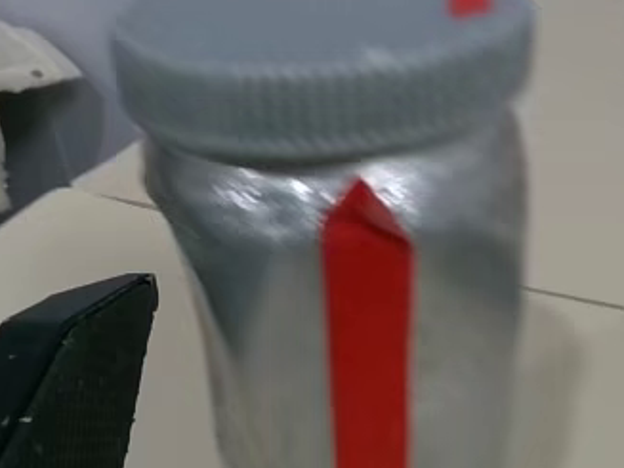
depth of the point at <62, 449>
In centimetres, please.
7 centimeters.
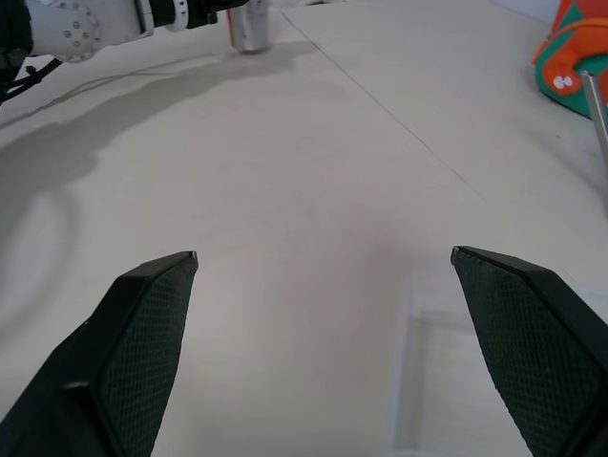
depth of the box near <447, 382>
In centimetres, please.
20 centimeters.
